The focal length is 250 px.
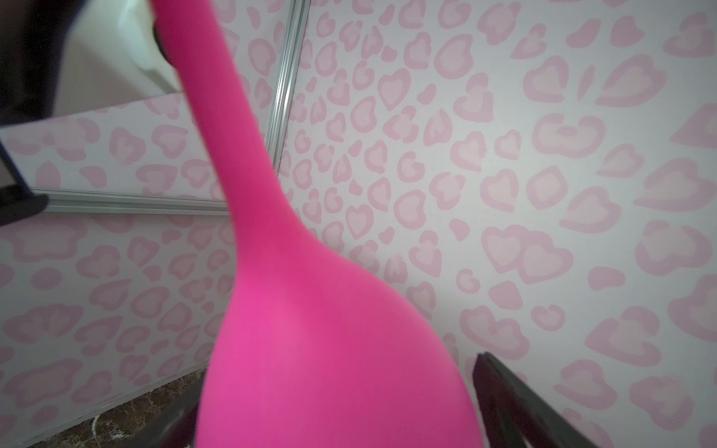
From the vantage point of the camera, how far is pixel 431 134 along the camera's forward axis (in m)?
0.471

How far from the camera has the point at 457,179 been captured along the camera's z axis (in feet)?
1.463

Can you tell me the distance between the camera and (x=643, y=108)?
32.2 cm

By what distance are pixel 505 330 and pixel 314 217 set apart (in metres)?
0.446

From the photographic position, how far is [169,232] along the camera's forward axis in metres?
0.555

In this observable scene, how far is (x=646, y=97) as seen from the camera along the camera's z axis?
12.62 inches

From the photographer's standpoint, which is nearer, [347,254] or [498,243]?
[498,243]

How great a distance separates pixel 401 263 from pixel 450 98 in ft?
0.988

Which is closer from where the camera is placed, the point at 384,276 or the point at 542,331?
the point at 542,331

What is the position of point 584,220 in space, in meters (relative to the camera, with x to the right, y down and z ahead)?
(0.322, -0.007, 0.352)

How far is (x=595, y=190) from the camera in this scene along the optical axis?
347 millimetres

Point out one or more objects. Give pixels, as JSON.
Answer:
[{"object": "pink spatula", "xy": [329, 329]}]

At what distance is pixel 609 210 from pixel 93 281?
865 millimetres

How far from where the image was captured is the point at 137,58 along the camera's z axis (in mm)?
101

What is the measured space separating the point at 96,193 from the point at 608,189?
0.798 meters

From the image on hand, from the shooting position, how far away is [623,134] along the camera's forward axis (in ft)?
1.088

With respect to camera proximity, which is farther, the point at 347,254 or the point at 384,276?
the point at 347,254

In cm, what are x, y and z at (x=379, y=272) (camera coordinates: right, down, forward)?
(4.9, 9.2, 52.5)
